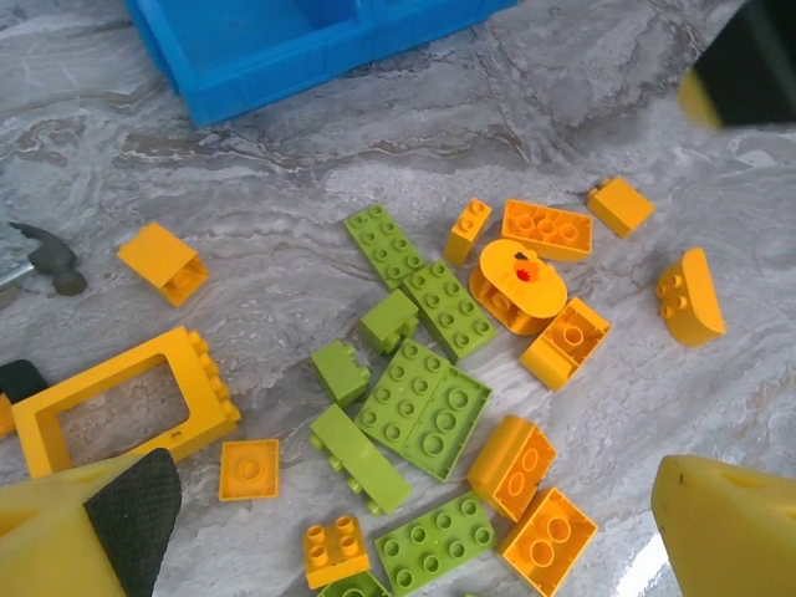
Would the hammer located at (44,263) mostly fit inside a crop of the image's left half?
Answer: Yes
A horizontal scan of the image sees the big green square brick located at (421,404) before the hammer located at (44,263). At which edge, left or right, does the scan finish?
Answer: Left
